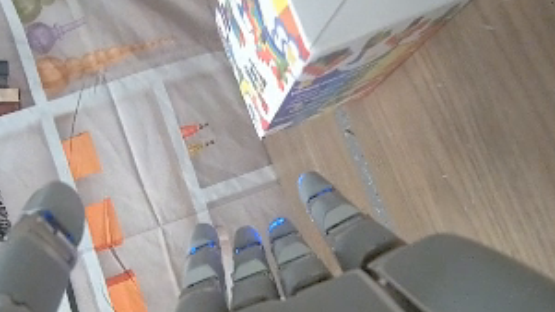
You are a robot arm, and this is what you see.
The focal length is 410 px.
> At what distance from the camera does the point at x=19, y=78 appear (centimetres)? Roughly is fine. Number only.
57
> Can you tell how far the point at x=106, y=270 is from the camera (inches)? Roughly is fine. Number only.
20
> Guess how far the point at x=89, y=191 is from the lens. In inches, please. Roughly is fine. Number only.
21
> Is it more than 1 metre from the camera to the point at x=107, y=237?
No
